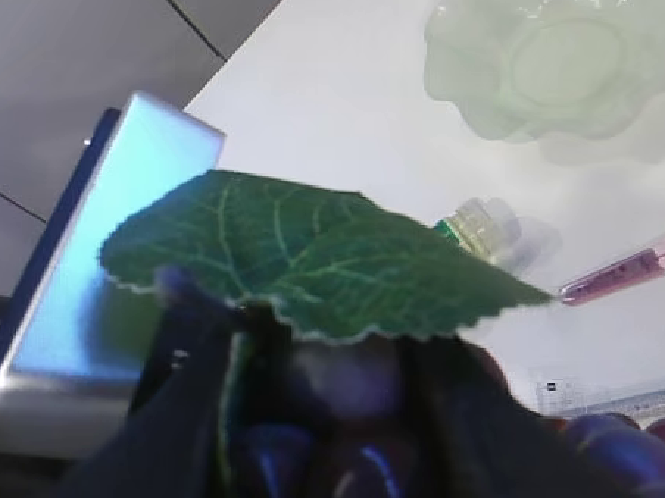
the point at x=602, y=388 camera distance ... 48.2 cm
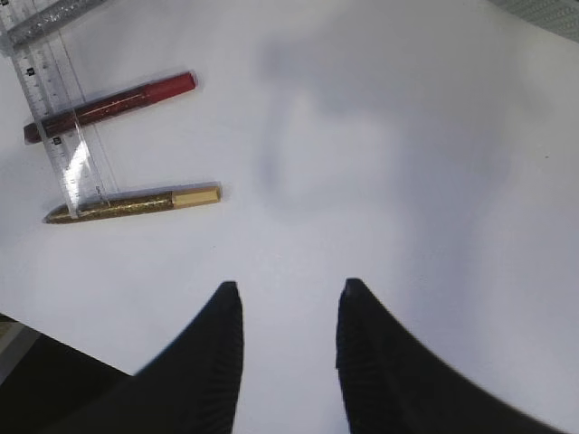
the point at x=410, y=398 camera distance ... 6.8 cm
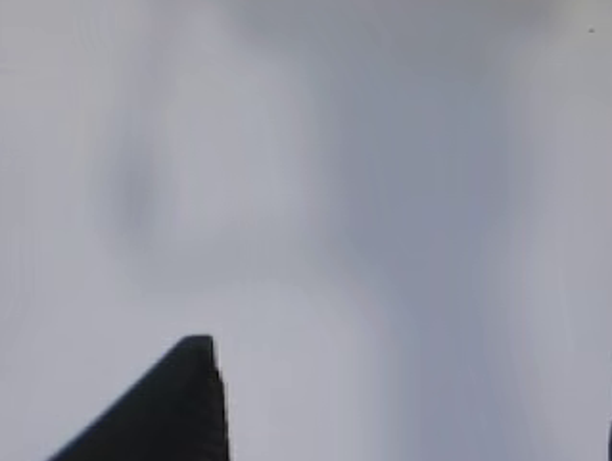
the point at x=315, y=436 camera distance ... 34.1 cm
